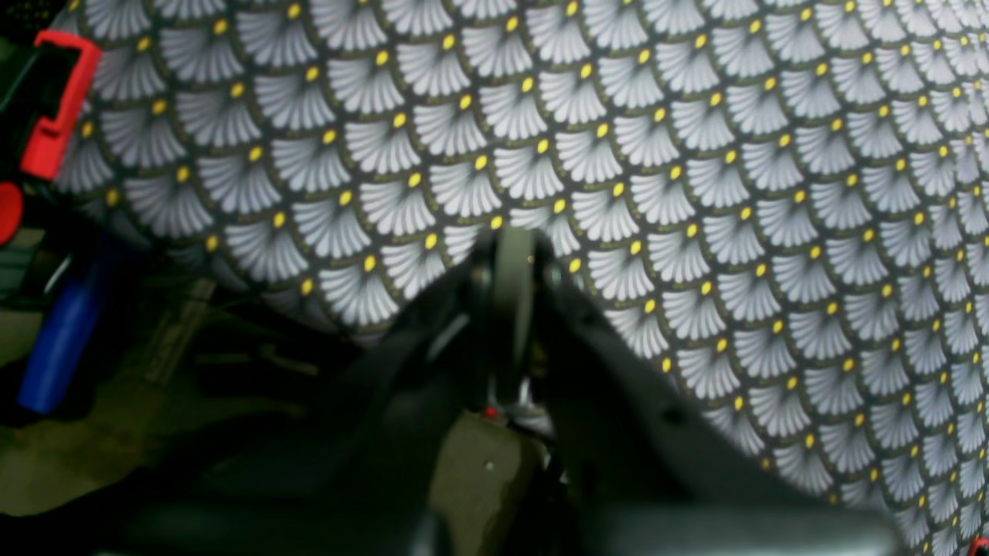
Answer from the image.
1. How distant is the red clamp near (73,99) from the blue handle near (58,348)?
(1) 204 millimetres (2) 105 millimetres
2
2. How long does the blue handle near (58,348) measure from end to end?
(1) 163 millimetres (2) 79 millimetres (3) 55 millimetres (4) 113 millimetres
2
